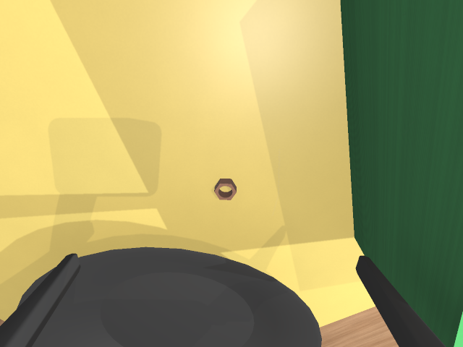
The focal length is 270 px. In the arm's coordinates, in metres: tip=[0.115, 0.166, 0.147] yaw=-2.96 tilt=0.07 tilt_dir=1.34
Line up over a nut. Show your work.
Nut: at (223, 194)
Spot straight below the gripper: (224, 187)
Error right in the image ≈ -0.001 m
Error up in the image ≈ -0.003 m
Image right, in the arm's axes = (cos(yaw), sin(yaw)) = (cos(-2.96), sin(-2.96)) = (-0.984, -0.181)
Image up, in the arm's axes = (-sin(yaw), cos(yaw)) = (0.181, -0.984)
Move = error right × image right + error up × image up = -0.001 × (-0.984, -0.181) + (-0.003) × (0.181, -0.984) = (0.000, 0.003) m
Target = tip + move = (0.115, 0.166) + (0.000, 0.003) = (0.115, 0.169) m
Length of the move = √(0.000² + 0.003²) = 0.003 m
Lined up to begin with (within 0.02 m)? 0.003 < 0.02, so yes
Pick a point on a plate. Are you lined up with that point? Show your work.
Plate: at (175, 303)
Spot straight below the gripper: (224, 187)
Error right in the image ≈ -0.031 m
Error up in the image ≈ -0.090 m
Image right, in the arm's axes = (cos(yaw), sin(yaw)) = (cos(-2.96), sin(-2.96)) = (-0.984, -0.181)
Image up, in the arm's axes = (-sin(yaw), cos(yaw)) = (0.181, -0.984)
Move = error right × image right + error up × image up = -0.031 × (-0.984, -0.181) + (-0.090) × (0.181, -0.984) = (0.014, 0.094) m
Target = tip + move = (0.115, 0.166) + (0.014, 0.094) = (0.129, 0.260) m
Length of the move = √(0.014² + 0.094²) = 0.095 m
Lined up (within 0.02 m)? 0.095 ≥ 0.02, so no
